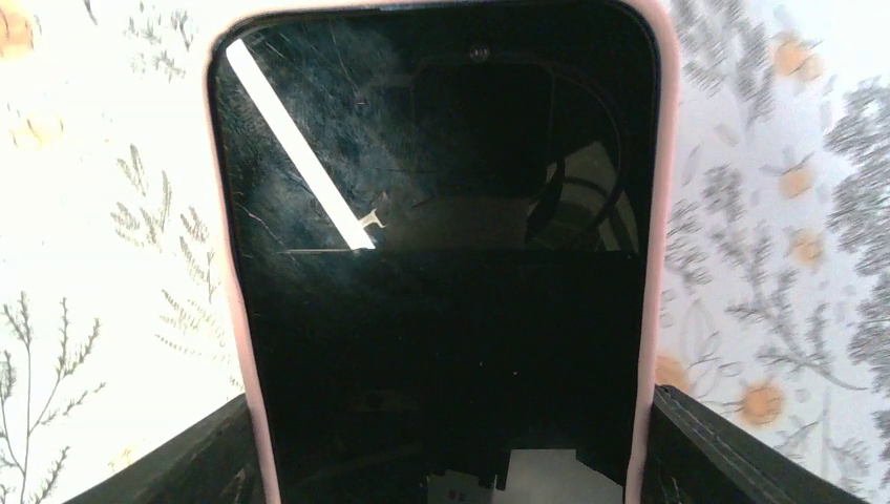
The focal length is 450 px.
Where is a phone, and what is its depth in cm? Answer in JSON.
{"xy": [443, 131], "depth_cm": 6.8}
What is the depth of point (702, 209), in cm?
16.9
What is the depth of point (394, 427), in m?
0.080
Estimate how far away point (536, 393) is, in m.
0.078
